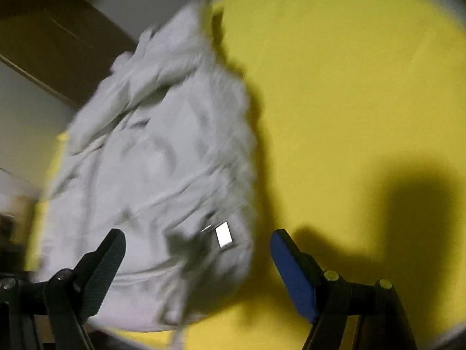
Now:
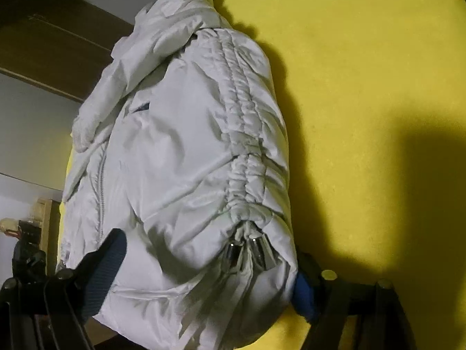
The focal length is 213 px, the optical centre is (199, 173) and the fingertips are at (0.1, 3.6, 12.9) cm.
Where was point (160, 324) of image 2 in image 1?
[137, 303]
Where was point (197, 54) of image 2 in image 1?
[194, 86]
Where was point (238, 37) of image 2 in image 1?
[230, 76]
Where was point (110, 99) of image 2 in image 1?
[112, 112]
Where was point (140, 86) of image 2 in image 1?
[139, 105]
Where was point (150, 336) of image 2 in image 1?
[125, 315]
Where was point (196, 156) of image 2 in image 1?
[186, 167]
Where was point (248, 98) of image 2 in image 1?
[231, 127]
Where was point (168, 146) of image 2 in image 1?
[164, 158]
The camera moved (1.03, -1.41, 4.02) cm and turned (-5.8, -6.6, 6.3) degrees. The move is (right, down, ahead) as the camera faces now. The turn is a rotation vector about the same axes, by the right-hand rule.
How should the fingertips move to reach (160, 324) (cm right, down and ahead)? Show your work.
In image 1: (137, 303)
Lens distortion: too large to triangulate
Depth by eye ≈ 11.0 cm
Right of the camera ≈ -2.5 cm
Down from the camera ≈ 9.8 cm
From the fingertips = (right, down, depth) - fingertips = (-2.5, 9.8, 11.0) - (0.1, 3.6, 12.9) = (-2.6, 6.2, -1.9) cm
If I closed now, would that point be between the fingertips? no
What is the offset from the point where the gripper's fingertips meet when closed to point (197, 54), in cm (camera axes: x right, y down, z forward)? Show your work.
In image 1: (194, 86)
Lens distortion: too large to triangulate
Depth by eye ≈ 16.4 cm
Right of the camera ≈ -0.2 cm
Down from the camera ≈ -10.3 cm
From the fingertips = (right, down, depth) - fingertips = (-0.2, -10.3, 16.4) - (0.1, 3.6, 12.9) = (-0.3, -13.9, 3.5) cm
If I closed now, would that point be between the fingertips? no
